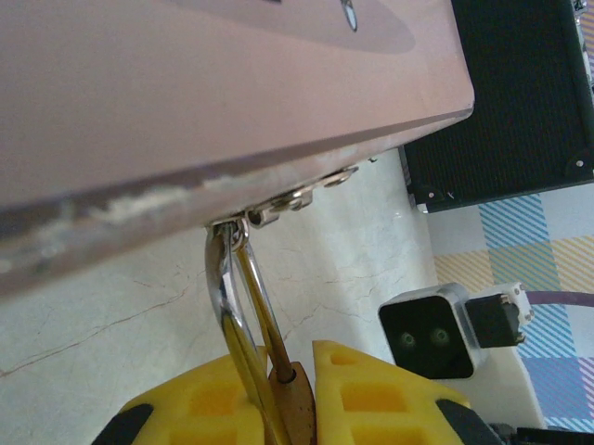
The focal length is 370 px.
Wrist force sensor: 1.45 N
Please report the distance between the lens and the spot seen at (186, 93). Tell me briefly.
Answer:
About 40 mm from the camera.
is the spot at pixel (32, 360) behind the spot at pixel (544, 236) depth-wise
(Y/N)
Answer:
N
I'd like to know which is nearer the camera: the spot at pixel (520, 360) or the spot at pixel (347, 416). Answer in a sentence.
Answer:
The spot at pixel (347, 416) is nearer.
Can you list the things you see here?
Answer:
I can see yellow gripper fingers, a shiny metal clasp or handle, a large pinkish surface with a worn edge, a black box with metal corners, a small camera-like device with a purple cable, and a checked cloth.
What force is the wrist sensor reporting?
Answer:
The wrist force sensor reads 1.45 N.
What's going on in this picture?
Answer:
A yellow gripper is holding a shiny metal piece beside the worn edge of a pinkish object, with a black box and a checked cloth off to the right.
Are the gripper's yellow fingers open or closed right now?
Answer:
Mostly closed, on a metal piece.
